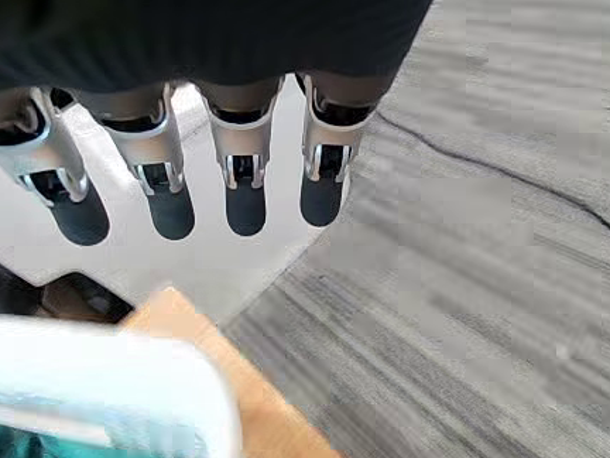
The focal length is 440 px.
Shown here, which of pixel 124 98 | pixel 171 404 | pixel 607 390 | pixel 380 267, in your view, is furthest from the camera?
pixel 380 267

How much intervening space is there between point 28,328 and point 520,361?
0.63 meters

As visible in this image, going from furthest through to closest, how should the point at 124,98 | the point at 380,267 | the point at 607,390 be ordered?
the point at 380,267
the point at 607,390
the point at 124,98

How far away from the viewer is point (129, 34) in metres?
0.06

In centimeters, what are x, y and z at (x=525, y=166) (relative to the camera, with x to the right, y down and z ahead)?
(39.2, -11.2, 79.0)

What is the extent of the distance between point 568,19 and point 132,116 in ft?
3.54

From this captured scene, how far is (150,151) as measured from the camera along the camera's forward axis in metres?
0.13

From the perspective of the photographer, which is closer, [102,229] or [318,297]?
[102,229]

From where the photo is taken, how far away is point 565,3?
0.94 m

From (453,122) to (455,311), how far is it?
407 mm

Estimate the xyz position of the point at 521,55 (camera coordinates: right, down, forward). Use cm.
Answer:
(44.8, -35.8, 91.8)

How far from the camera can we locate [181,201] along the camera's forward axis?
15.4cm

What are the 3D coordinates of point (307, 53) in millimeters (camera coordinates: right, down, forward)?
(0, -26, 66)

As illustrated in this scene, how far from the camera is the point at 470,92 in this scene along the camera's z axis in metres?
0.93

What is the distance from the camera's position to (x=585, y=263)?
0.66 m

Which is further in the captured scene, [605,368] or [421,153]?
[421,153]

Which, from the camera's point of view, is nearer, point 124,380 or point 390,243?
point 124,380

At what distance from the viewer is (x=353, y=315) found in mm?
778

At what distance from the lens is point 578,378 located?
591 millimetres

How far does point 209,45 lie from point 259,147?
8.2 centimetres

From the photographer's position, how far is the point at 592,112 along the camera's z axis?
788 millimetres

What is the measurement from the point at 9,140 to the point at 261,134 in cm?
6.8

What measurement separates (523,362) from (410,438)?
0.19 meters
